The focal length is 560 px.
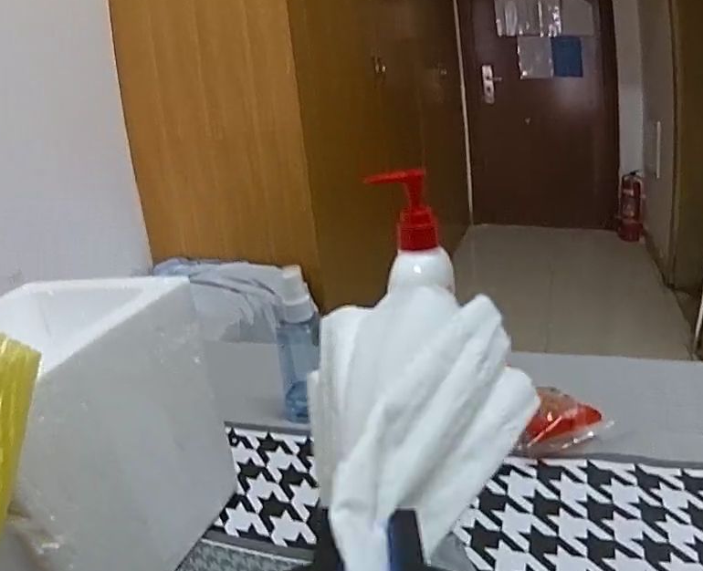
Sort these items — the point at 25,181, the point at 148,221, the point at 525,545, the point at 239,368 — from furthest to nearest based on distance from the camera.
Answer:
the point at 148,221, the point at 25,181, the point at 239,368, the point at 525,545

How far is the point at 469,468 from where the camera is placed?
118mm

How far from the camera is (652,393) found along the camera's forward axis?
0.427 metres

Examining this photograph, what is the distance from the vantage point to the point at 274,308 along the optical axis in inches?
57.06

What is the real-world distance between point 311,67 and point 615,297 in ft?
5.965

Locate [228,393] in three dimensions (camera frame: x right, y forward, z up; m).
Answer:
(-0.117, 0.516, -0.101)

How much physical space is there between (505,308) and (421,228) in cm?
223.3

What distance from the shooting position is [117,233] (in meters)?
1.586

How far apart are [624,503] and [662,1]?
2.902m

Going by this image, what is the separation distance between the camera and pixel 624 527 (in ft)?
0.957

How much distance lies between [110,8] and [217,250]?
86.0 centimetres

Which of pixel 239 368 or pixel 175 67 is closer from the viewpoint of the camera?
pixel 239 368

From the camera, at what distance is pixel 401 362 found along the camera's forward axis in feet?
0.424

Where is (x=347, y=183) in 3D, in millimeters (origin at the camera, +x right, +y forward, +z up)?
(-13, 1730, 319)

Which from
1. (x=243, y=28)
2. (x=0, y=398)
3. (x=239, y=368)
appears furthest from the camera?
(x=243, y=28)

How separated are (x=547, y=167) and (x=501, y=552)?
365.8 cm

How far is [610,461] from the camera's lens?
13.87 inches

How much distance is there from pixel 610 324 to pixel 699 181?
886mm

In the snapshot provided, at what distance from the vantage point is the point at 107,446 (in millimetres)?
261

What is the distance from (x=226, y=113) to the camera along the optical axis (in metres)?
1.479

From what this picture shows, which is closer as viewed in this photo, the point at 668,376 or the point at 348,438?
the point at 348,438

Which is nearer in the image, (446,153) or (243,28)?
(243,28)

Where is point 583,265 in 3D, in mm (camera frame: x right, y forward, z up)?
(1282, 2928, 141)
